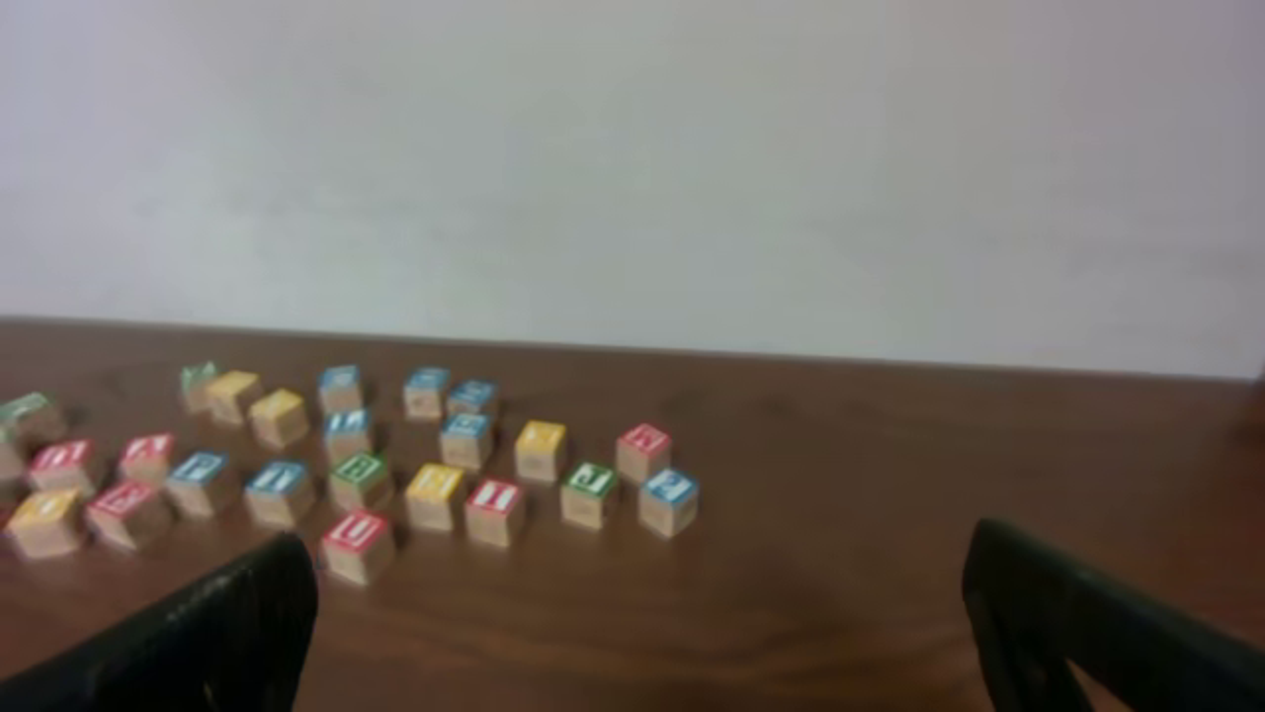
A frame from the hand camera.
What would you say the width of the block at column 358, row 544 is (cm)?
4.7 centimetres
